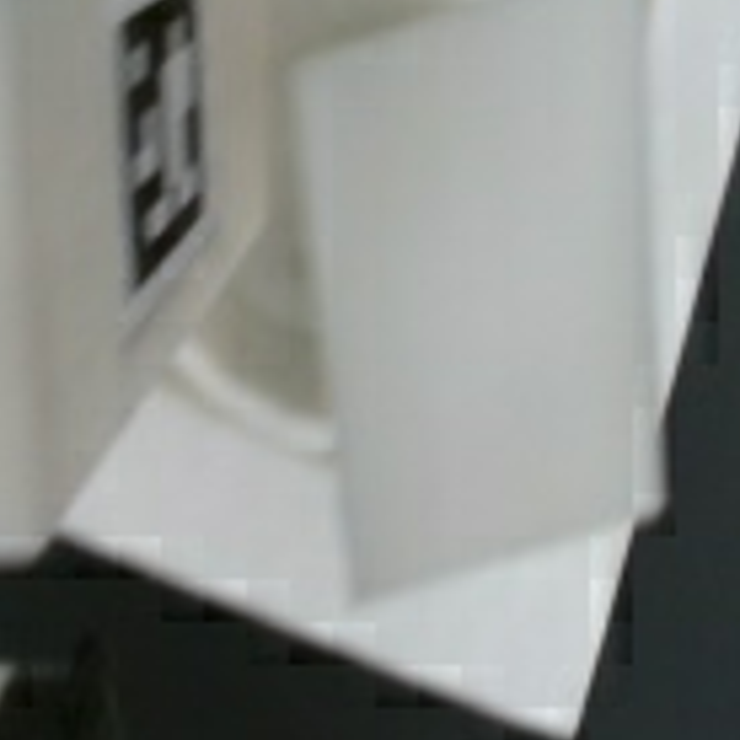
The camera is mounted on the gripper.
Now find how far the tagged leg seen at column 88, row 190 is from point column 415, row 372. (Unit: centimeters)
Roughly 4.1 cm.
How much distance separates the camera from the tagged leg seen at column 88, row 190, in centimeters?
10.1 cm from the camera.
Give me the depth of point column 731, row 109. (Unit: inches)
Point column 731, row 109 sits about 5.8 in away.
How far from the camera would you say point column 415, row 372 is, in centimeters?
I'd say 9.2 cm.
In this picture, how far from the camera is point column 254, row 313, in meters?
I'd say 0.171 m.
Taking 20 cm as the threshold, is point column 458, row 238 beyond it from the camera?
no
